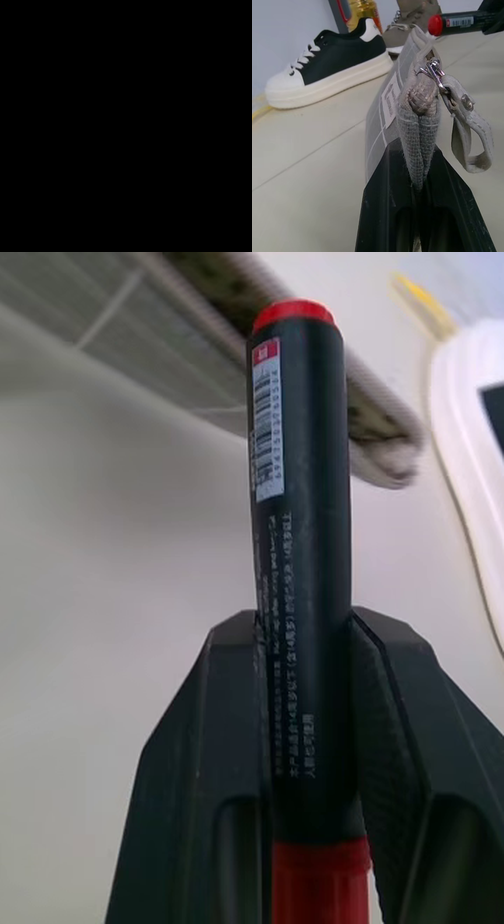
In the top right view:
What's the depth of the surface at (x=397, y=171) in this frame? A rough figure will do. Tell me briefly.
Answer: Around 6 cm.
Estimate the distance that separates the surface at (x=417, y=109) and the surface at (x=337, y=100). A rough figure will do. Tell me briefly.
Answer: Estimated: 34 cm.
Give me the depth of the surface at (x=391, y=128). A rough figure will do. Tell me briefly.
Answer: Close to 12 cm.
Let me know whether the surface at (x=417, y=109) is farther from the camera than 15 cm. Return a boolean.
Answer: false
